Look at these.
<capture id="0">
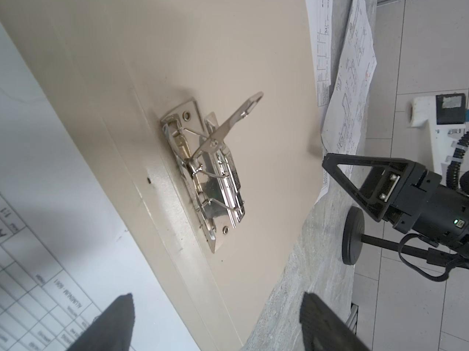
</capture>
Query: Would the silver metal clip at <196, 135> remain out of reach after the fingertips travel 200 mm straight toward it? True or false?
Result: false
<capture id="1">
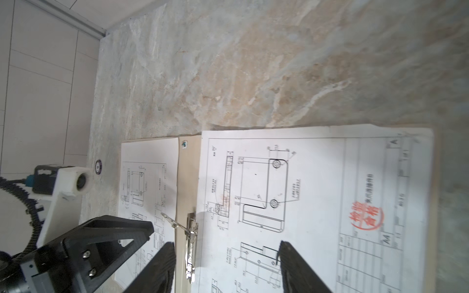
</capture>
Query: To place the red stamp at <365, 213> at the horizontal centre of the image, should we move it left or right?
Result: left
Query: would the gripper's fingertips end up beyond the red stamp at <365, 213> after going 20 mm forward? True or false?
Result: false
